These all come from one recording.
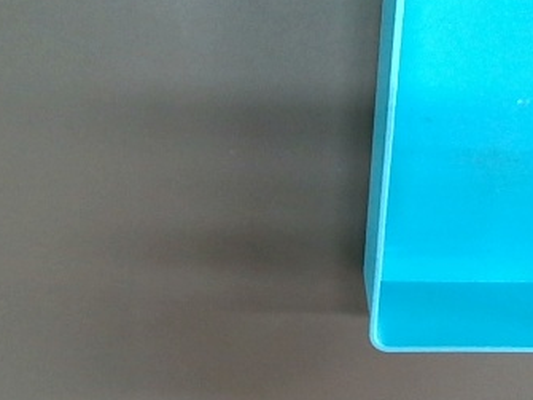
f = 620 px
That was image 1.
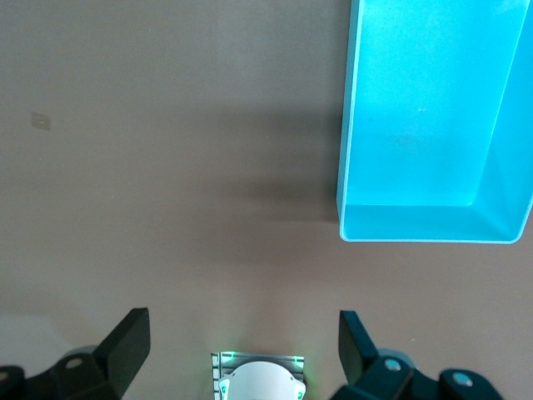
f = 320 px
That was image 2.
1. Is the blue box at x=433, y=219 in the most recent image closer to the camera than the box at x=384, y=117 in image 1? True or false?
False
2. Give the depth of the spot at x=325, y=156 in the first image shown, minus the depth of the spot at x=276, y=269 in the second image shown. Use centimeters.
-8.2cm
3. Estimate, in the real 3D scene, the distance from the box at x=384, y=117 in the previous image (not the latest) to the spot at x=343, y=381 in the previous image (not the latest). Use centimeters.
26.4cm
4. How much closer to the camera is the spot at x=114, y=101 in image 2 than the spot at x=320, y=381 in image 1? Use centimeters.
8.2cm
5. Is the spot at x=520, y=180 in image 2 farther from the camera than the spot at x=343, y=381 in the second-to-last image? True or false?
False
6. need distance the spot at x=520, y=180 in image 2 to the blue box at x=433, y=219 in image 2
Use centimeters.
11.6cm
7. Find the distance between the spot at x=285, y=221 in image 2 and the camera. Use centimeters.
53.7cm
